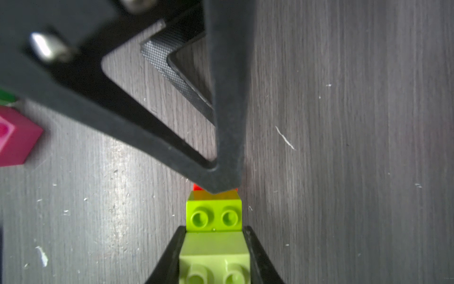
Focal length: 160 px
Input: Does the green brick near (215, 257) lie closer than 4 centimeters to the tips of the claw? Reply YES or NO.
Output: YES
